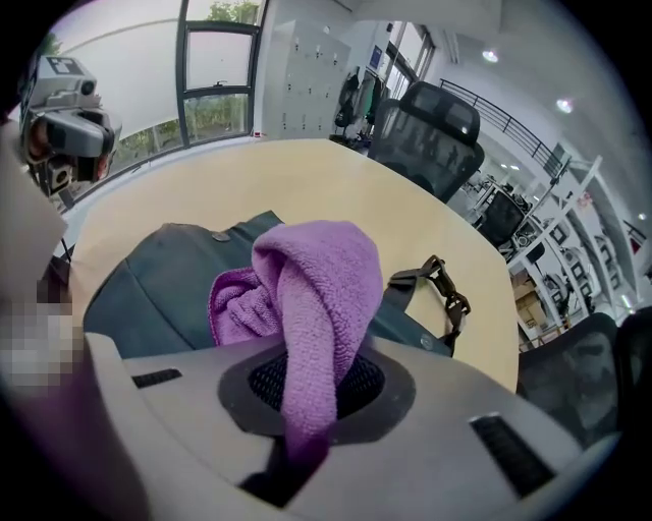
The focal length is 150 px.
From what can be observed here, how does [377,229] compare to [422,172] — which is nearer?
[377,229]

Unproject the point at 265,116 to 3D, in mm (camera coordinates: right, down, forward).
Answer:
(-716, -1689, 1422)

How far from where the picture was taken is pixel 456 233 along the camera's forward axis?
0.39 metres

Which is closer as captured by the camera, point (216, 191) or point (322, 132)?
point (216, 191)

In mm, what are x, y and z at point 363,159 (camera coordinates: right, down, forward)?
(171, -425, 606)

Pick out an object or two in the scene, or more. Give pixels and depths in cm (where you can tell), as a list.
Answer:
- bag [154, 286]
- cloth [311, 296]: 7.0 cm

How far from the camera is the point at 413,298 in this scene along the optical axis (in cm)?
20.1

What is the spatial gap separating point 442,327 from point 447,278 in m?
0.07

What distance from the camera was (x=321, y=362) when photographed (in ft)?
0.19

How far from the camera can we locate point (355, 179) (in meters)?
0.42

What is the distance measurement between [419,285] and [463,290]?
12.8 centimetres

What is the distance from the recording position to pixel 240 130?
168.1 centimetres

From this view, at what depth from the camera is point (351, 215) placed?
298 mm

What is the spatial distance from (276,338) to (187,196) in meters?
0.34

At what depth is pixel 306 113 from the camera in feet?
4.87

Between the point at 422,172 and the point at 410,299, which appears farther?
the point at 422,172

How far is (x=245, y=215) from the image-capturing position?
23.7 cm

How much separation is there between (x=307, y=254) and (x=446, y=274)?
0.749ft
